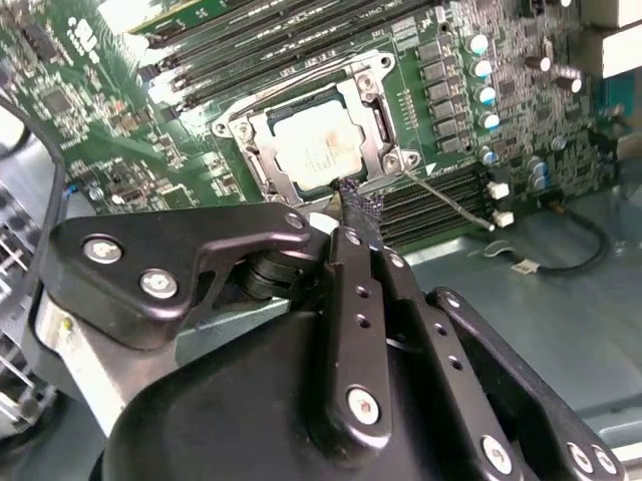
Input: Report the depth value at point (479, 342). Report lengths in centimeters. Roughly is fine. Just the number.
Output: 10
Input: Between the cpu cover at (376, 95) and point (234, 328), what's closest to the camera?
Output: cpu cover at (376, 95)
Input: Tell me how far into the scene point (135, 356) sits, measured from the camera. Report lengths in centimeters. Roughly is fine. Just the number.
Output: 7
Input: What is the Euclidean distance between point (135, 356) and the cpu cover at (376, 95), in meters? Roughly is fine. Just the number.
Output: 0.18
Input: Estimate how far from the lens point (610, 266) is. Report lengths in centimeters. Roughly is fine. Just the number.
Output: 20
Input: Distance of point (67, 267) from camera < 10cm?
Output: yes
